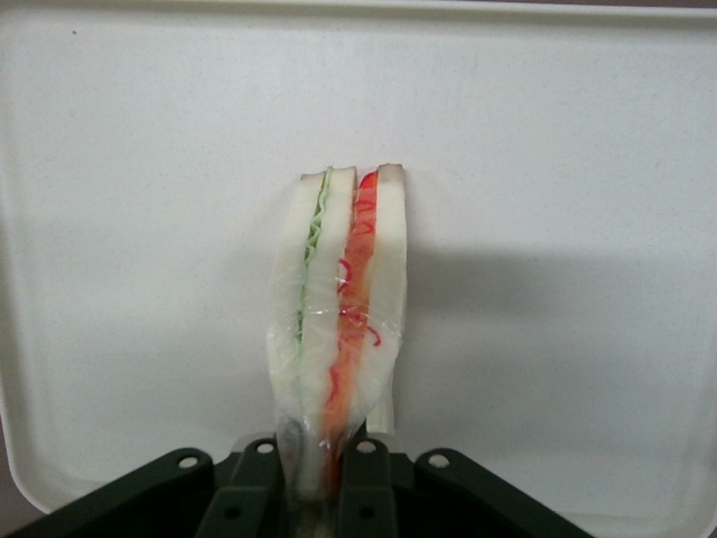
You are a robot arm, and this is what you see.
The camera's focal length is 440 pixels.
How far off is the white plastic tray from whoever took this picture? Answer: 19.7 centimetres
